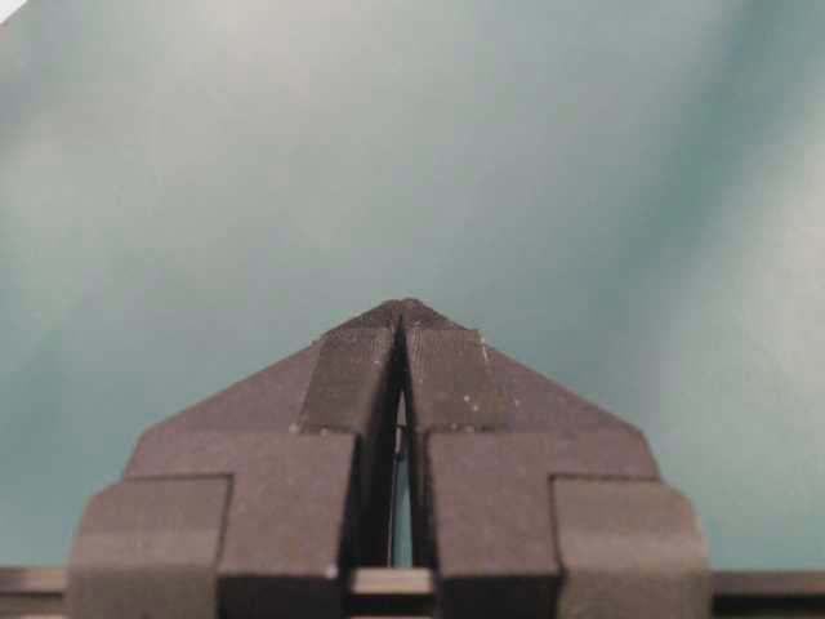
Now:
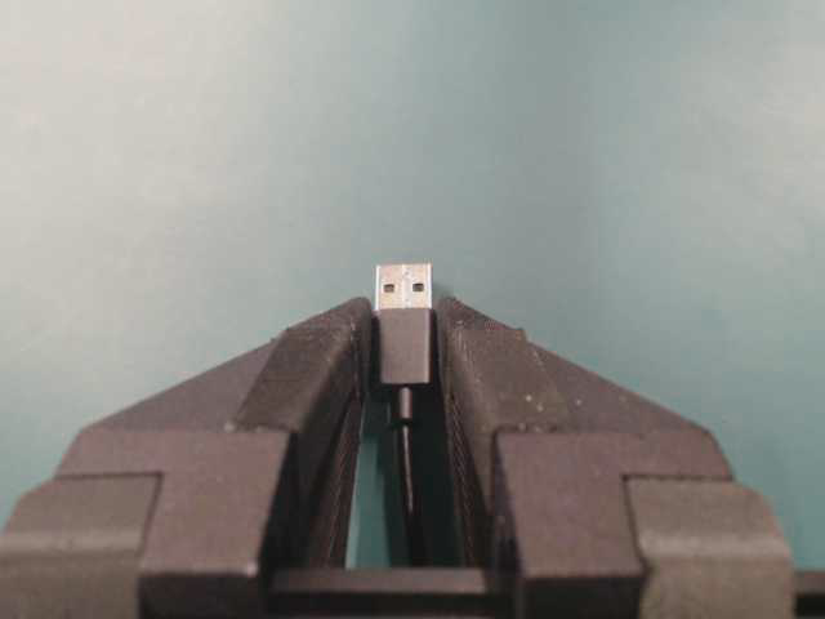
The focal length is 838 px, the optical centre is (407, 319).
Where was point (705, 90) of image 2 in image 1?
[819, 369]
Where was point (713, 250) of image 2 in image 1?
[773, 507]
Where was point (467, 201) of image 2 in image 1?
[595, 374]
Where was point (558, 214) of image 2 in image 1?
[663, 418]
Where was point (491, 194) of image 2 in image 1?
[617, 376]
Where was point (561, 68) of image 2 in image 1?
[711, 295]
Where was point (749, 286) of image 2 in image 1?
[789, 550]
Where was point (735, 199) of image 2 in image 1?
[807, 472]
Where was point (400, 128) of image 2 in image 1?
[565, 286]
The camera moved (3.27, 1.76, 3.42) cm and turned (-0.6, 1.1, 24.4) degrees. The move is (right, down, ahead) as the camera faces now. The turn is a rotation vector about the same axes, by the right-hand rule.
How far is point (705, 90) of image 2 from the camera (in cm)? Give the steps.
Same point in image 1: (819, 369)
Lens distortion: small
Corrected for the turn = (819, 369) rotated by (0.6, -1.1, -24.4) degrees = (782, 190)
Disparity in y = 190 - 90 = 100 px
Pixels from centre = 190 - 319 = -129 px
Depth = (focal length * move down - pixels from centre * move ahead) / disparity = (838 * 1.76 - (-129) * 3.42) / 100 = (1474.88 - (-441.18)) / 100 = 1916.06 / 100 = 19.2 cm
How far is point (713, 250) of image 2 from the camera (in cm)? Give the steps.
Same point in image 1: (773, 507)
Lens distortion: small
Corrected for the turn = (773, 507) rotated by (0.6, -1.1, -24.4) degrees = (796, 334)
Disparity in y = 334 - 250 = 84 px
Pixels from centre = 334 - 319 = 15 px
Depth = (focal length * move down - pixels from centre * move ahead) / disparity = (838 * 1.76 - 15 * 3.42) / 84 = (1474.88 - 51.3) / 84 = 1423.58 / 84 = 16.9 cm
